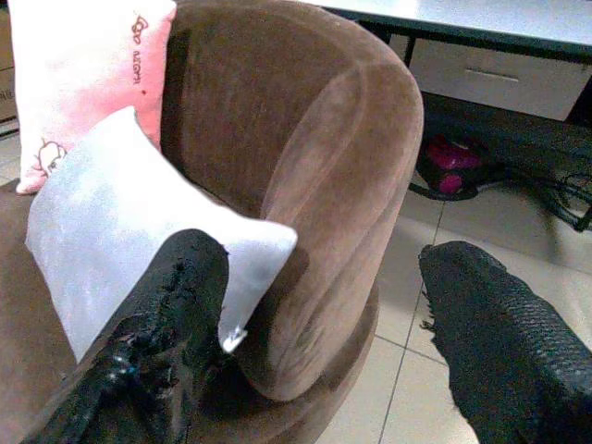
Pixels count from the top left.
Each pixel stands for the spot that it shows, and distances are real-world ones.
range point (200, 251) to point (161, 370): 0.031 m.
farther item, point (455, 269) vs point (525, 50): Point (525, 50).
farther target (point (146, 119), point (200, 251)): Point (146, 119).
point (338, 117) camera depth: 0.475 m.
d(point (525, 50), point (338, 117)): 0.405 m.
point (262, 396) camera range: 0.497 m.
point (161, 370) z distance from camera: 0.061 m.
